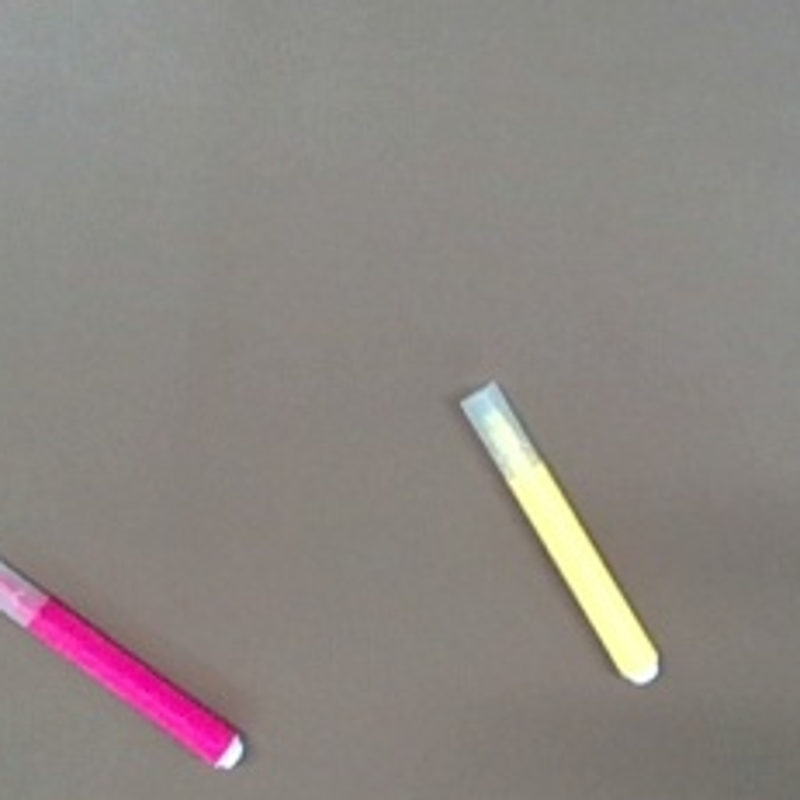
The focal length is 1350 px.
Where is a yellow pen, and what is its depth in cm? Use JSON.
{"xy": [490, 410], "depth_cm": 49.5}
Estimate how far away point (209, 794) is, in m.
0.54
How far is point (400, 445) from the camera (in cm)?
50.4
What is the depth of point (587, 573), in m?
0.51
